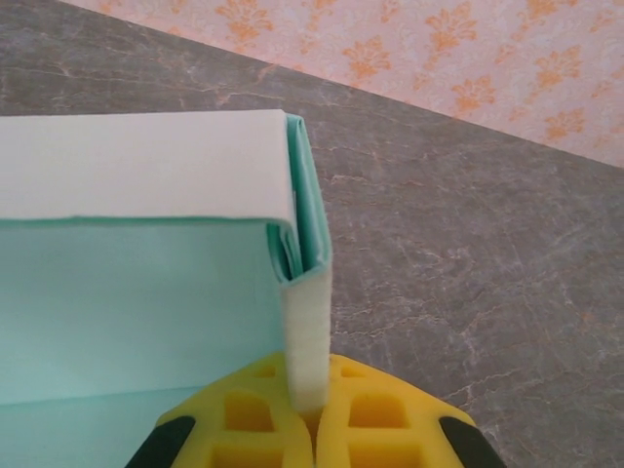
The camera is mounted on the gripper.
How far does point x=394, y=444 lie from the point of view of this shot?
around 2.3 inches
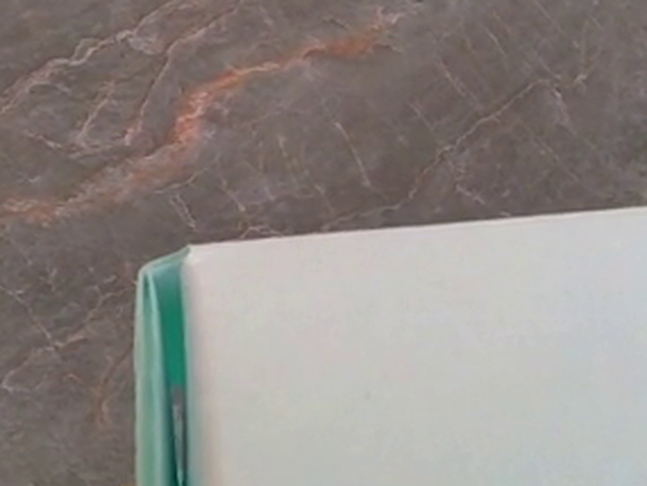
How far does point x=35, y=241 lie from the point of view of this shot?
around 8.9 inches
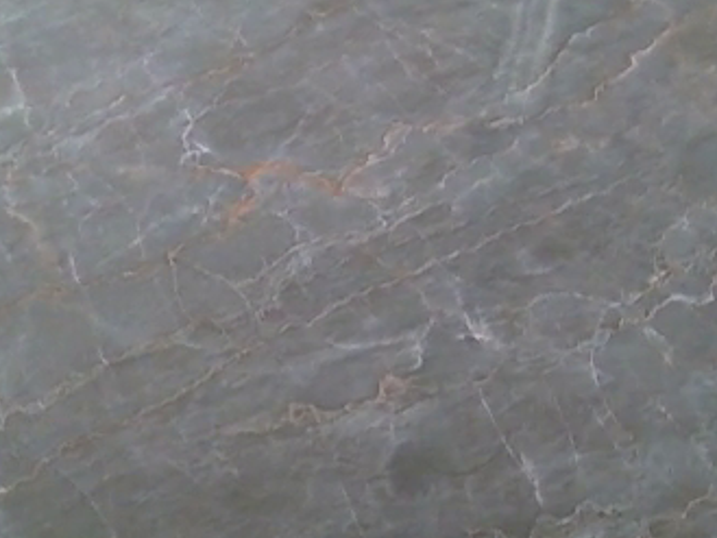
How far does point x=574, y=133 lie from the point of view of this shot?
around 10.9 inches
